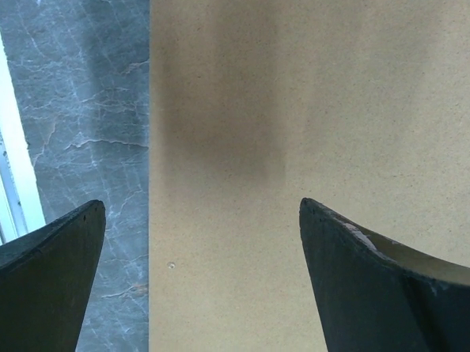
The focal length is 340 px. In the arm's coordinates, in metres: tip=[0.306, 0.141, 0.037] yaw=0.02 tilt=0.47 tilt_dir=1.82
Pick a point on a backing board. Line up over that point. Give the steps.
Backing board: pixel (338, 115)
Going straight down, the gripper lands at: (206, 178)
Error right in the picture ≈ 0.060 m
Error up in the picture ≈ 0.035 m
Picture right, in the arm's axes = (cos(yaw), sin(yaw)) = (cos(0.02), sin(0.02)) = (1.000, 0.020)
Picture up, in the arm's axes = (-sin(yaw), cos(yaw)) = (-0.020, 1.000)
Move = error right * picture right + error up * picture up = 0.060 * (1.000, 0.020) + 0.035 * (-0.020, 1.000) = (0.059, 0.036) m
Target = tip + move = (0.306, 0.141) + (0.059, 0.036) = (0.365, 0.177) m
Distance to move = sqrt(0.059^2 + 0.036^2) = 0.069 m
Already lined up (within 0.02 m)? 0.069 >= 0.02, so no
